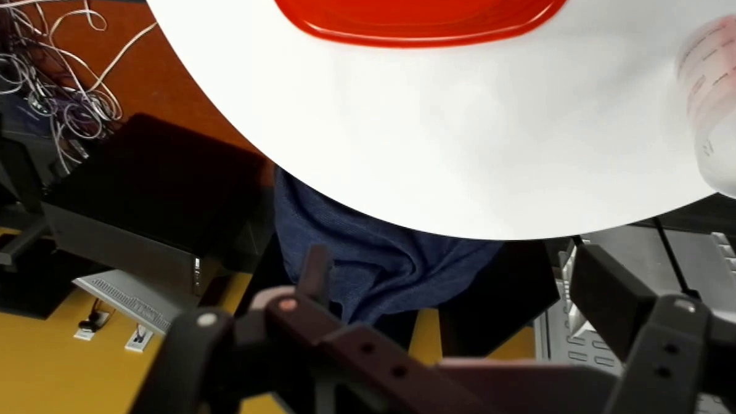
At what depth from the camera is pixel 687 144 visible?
399 mm

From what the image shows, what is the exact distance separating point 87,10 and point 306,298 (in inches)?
60.07

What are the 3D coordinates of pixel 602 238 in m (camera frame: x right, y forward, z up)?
(0.653, 1.267, -0.087)

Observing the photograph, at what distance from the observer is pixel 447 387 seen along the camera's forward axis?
7.8 cm

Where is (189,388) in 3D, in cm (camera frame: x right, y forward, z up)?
(-3.4, 8.6, -3.5)

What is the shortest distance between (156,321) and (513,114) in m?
1.413

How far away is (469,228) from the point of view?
0.521 m

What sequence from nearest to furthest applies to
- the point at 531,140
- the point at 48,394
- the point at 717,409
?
the point at 531,140, the point at 717,409, the point at 48,394

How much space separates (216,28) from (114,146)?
1.172 m

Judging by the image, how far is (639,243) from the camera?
1.248m

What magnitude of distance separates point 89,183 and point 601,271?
4.696ft

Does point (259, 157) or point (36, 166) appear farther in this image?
point (36, 166)

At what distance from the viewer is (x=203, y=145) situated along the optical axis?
1.503 m

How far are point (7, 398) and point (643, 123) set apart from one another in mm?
1886

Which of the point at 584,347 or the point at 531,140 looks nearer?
the point at 531,140

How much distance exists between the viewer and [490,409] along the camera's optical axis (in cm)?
7.4

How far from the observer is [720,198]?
3.923 feet

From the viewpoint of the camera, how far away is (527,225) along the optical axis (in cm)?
50.0

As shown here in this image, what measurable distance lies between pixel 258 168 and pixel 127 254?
1.626 feet

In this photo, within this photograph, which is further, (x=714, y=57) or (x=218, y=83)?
(x=218, y=83)

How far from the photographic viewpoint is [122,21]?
1290 millimetres

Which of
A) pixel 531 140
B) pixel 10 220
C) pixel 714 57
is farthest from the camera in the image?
pixel 10 220

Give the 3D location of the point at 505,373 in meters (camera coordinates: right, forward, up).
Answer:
(0.028, 0.094, -0.034)
